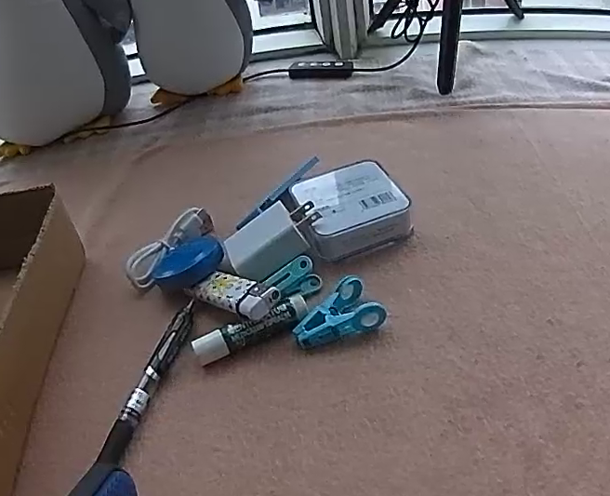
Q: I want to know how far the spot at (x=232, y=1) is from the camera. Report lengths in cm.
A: ~55.9 cm
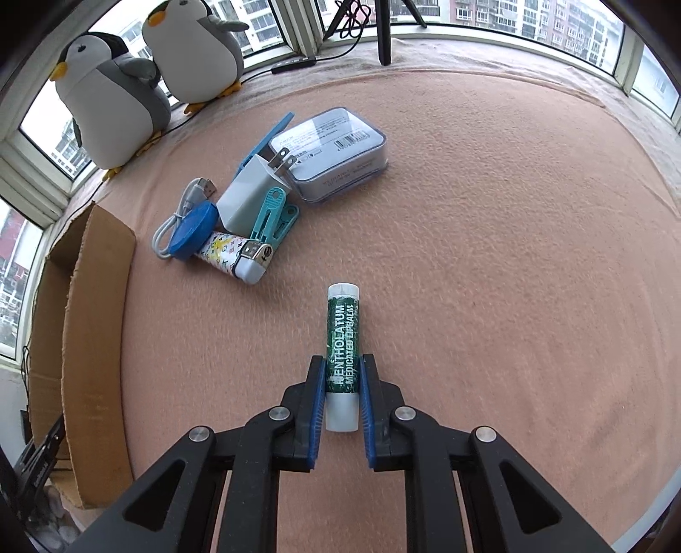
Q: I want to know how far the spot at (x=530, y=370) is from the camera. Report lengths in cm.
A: ~11.3 cm
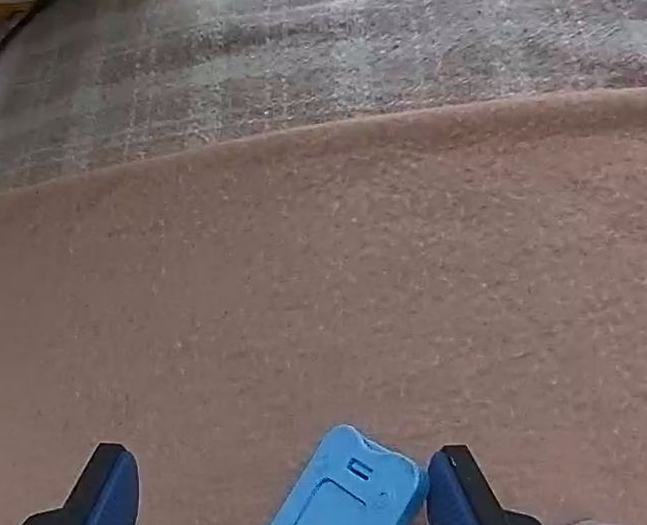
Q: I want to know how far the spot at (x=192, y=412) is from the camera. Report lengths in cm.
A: ~15.9 cm
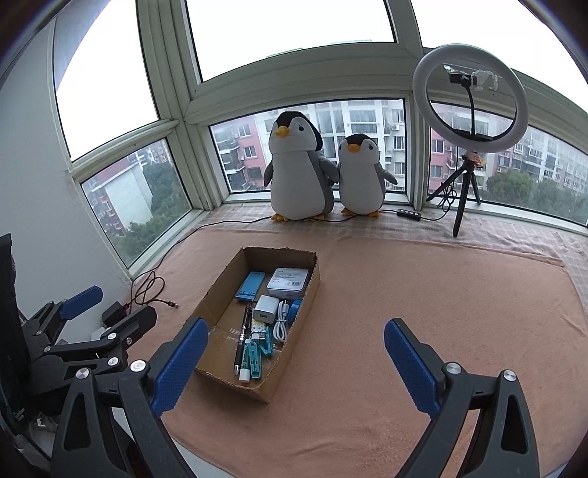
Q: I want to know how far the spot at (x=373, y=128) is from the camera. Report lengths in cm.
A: ~53.5 cm
